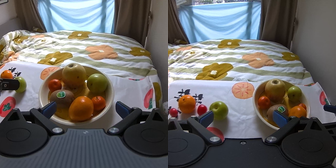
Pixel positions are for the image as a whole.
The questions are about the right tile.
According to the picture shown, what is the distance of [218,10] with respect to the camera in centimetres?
108.4

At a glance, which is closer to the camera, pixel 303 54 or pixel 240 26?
pixel 303 54

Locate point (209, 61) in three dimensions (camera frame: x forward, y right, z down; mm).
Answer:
(801, -386, -206)

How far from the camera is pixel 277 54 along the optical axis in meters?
0.988

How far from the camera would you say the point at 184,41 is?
3.968ft

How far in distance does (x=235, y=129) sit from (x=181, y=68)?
0.828m

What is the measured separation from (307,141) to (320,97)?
15.46 inches

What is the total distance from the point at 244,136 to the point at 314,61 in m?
1.063

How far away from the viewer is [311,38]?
0.870m

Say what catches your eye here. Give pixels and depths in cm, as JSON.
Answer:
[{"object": "flowered quilt", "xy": [232, 62], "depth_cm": 79.5}]

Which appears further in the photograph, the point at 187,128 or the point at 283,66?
the point at 283,66

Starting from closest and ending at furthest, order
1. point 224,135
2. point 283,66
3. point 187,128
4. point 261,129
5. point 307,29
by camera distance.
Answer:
point 187,128
point 224,135
point 261,129
point 283,66
point 307,29

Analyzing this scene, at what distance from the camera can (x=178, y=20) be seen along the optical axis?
3.025ft

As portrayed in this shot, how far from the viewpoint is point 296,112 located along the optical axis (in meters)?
0.244

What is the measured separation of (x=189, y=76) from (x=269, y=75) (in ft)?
2.078

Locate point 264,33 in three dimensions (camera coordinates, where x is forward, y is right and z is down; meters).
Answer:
(1.292, 0.193, -0.758)

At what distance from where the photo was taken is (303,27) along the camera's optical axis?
3.158 ft

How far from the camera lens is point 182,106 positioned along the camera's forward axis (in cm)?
22.4
